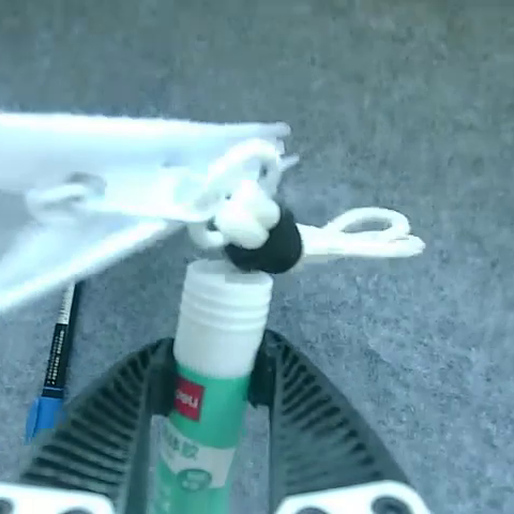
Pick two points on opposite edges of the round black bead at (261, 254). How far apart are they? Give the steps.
Actual span ≈ 1.7 cm
Endpoints: (242, 269), (296, 228)
Apparent span = √((296 − 242)² + (269 − 228)²) = 68 px
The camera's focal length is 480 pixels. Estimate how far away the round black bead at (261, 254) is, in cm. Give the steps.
Distance = focal length × actual span ÷ apparent span = 480 × 1.7 ÷ 68 = 12.0 cm
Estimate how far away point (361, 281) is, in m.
0.261
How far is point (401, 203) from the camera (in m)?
0.269
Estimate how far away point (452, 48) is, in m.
0.286
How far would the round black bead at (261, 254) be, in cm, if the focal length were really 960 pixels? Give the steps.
Distance = focal length × actual span ÷ apparent span = 960 × 1.7 ÷ 68 = 24.0 cm
